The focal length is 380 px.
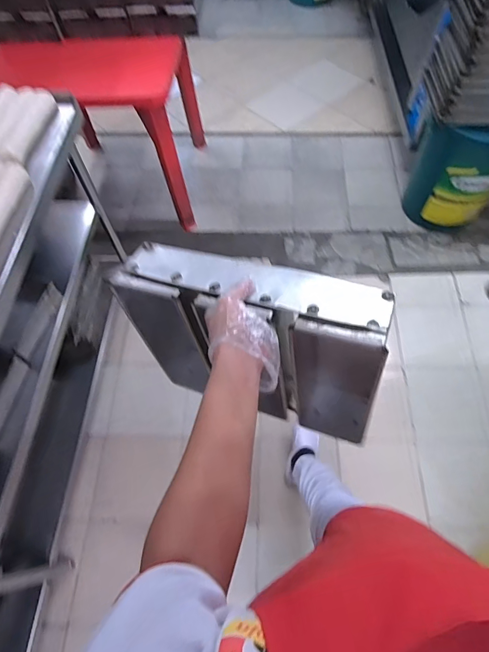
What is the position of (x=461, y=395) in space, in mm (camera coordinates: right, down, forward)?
(889, 281, 1501)

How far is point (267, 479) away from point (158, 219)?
5.015ft

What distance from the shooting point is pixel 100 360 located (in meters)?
1.516

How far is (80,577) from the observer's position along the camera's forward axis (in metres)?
1.278

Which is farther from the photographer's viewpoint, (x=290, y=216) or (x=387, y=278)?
(x=290, y=216)

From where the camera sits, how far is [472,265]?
5.855 feet

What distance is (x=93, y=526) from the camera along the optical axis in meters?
1.338

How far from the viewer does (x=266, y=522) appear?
4.361 ft

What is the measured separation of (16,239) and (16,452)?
1.820 ft

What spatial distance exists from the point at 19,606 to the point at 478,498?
5.020 ft

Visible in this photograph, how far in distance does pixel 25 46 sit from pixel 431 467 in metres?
2.380

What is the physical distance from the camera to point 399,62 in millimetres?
2290

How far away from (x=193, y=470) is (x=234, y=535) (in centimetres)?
7.7

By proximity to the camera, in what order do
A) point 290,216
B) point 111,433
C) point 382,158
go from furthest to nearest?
point 382,158 > point 290,216 > point 111,433

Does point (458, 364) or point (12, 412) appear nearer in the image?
point (12, 412)

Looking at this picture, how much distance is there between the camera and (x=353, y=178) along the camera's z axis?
2.199m

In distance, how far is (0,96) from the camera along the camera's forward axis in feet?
3.568

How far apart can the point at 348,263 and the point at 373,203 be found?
0.510 meters

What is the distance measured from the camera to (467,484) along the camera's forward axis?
134.9 cm

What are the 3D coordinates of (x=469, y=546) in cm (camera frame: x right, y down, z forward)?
(76.7, 75.0, 124.3)

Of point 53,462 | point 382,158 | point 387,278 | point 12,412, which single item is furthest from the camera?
point 382,158

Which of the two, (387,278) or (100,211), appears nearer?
(100,211)

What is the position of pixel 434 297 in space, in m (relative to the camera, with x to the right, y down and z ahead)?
(0.859, -0.130, 1.674)
